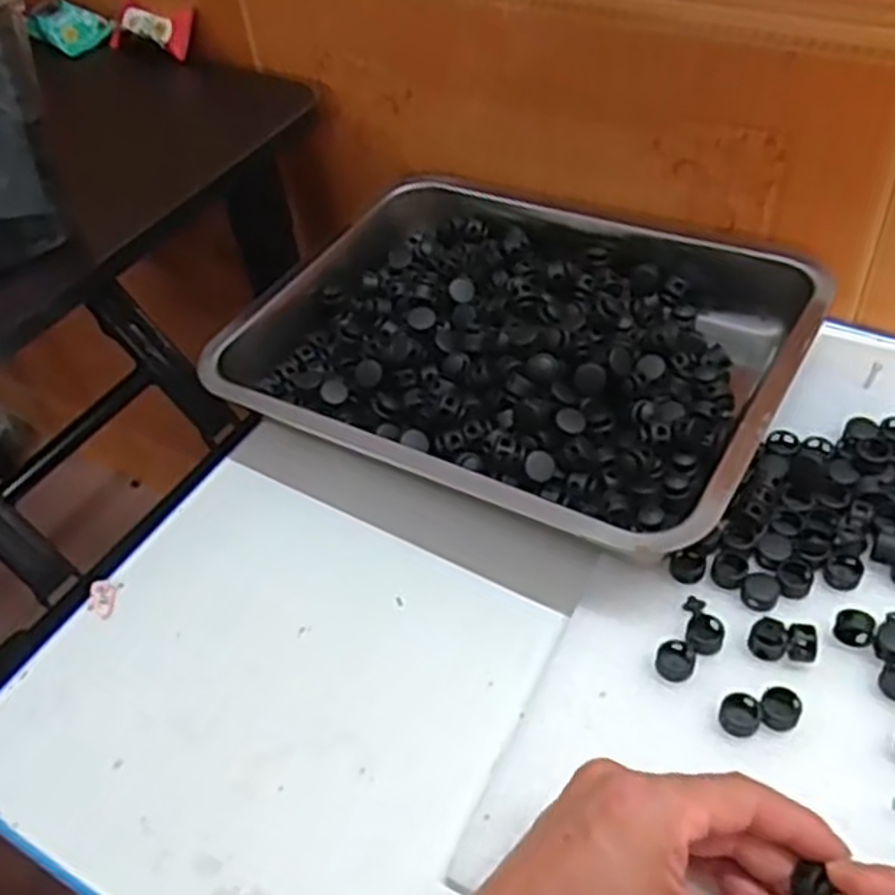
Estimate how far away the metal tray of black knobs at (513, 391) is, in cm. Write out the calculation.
Opposite edges: (221, 330), (722, 519)
True size: about 31.5 cm
Size in the image = sqrt((722 - 221)^2 + (519 - 330)^2) = 535 px
Focal length: about 930 px
Distance from the camera = focal length * true size / size in the image = 930 * 31.5 / 535 = 54.8 cm
